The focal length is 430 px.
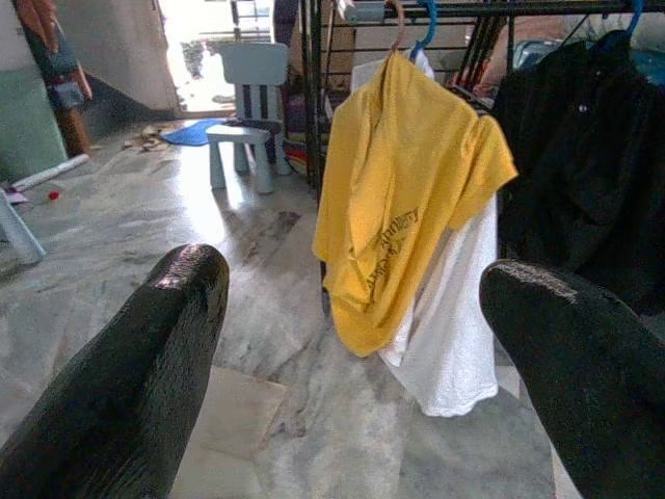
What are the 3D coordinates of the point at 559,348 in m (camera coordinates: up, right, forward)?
(-0.018, 0.040, 0.077)

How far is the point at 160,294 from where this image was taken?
0.245 ft

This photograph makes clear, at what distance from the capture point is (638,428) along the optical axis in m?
0.061

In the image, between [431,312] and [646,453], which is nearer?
[646,453]

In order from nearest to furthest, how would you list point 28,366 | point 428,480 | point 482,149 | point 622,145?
1. point 482,149
2. point 622,145
3. point 428,480
4. point 28,366

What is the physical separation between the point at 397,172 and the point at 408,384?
0.418m

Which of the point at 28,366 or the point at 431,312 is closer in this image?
the point at 431,312

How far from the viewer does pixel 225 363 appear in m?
1.126

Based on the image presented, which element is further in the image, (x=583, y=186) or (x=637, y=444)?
(x=583, y=186)

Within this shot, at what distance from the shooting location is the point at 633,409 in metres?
0.062

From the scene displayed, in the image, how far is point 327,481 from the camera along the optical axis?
868 mm

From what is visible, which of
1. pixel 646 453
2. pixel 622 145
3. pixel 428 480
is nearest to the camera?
pixel 646 453

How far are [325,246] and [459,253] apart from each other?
34.3 centimetres

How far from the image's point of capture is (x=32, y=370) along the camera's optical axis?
1.100m

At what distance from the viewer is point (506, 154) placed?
1.626ft

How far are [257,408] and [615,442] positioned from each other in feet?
3.400

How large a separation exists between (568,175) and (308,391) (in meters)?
0.747

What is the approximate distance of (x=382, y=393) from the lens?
3.437 feet

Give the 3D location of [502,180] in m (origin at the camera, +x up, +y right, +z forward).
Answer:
(0.082, 0.197, 0.505)

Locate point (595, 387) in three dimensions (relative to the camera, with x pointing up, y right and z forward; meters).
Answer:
(-0.022, 0.042, 0.068)

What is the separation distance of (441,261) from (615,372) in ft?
1.988

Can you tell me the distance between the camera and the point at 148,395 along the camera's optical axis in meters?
0.062
